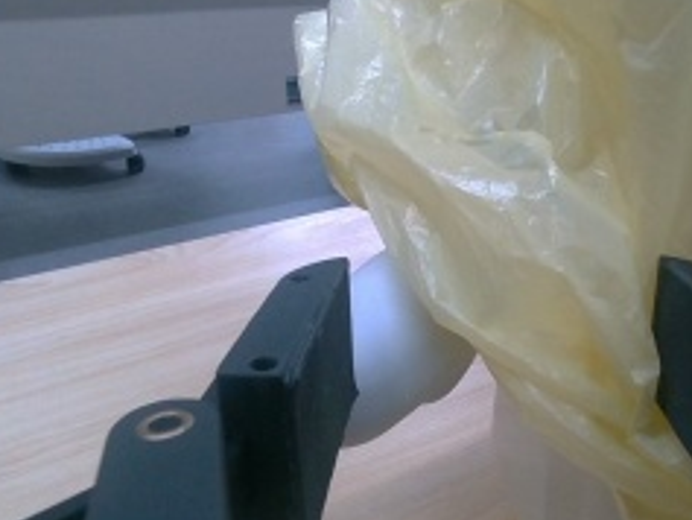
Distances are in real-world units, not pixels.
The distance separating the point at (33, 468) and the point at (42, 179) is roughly 184.7 cm.
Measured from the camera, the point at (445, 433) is 35.4 cm away.
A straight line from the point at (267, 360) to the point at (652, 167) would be 6.2 cm long.
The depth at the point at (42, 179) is 201.0 cm.
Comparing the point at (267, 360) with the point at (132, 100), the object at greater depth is the point at (132, 100).
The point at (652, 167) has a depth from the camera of 9.0 cm.
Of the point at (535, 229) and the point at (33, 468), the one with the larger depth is the point at (33, 468).
